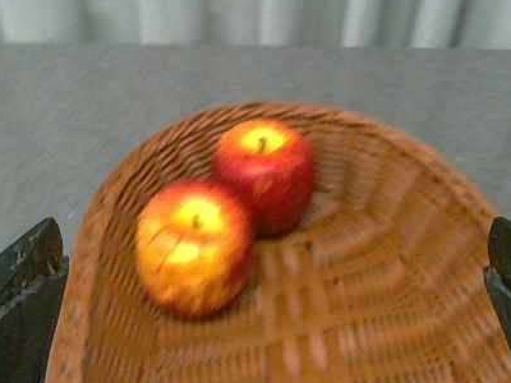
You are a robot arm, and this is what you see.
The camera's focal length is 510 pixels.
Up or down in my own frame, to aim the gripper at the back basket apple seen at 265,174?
Down.
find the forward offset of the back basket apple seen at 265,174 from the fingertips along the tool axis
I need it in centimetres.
About 17.2 centimetres.
